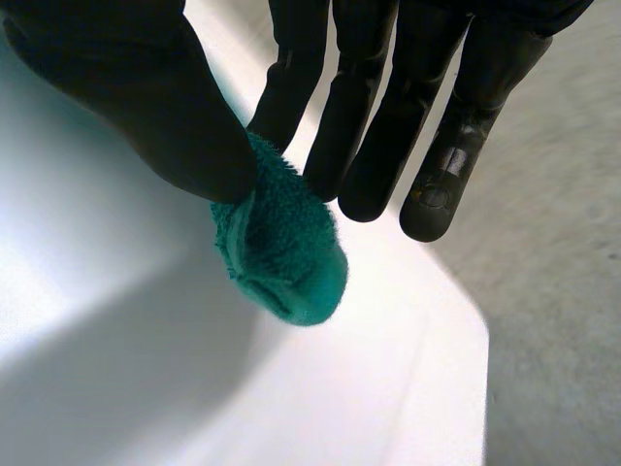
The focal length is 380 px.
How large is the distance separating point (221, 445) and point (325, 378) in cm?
11.4

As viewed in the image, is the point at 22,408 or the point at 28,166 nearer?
the point at 22,408

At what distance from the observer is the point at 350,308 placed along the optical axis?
0.415 meters

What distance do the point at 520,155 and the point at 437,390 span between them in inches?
14.15

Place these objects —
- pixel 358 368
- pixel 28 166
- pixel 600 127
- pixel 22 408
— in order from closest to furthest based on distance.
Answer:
pixel 22 408
pixel 28 166
pixel 358 368
pixel 600 127

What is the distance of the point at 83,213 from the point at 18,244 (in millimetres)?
49

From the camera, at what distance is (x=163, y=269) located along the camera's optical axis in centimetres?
29.3

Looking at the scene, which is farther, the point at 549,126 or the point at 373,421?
the point at 549,126

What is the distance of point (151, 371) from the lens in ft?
0.797

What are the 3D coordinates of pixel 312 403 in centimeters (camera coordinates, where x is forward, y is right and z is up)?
(31.0, 0.5, -14.1)

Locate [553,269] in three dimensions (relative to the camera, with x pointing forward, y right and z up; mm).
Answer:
(595, 387, -62)

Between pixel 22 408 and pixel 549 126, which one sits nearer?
pixel 22 408

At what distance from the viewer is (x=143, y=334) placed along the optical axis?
0.253m

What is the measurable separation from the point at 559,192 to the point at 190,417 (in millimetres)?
570

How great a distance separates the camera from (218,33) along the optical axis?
0.618 metres

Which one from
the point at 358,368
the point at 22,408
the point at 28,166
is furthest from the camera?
the point at 358,368

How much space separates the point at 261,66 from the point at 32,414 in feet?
1.946

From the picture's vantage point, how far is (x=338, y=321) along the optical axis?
388 millimetres

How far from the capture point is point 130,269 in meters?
0.275

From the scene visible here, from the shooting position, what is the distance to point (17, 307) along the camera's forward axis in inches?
8.38

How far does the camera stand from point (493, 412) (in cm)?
73.3

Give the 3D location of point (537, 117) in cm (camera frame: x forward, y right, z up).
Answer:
(53.5, 32.5, 15.8)

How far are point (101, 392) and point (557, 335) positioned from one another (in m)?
0.677
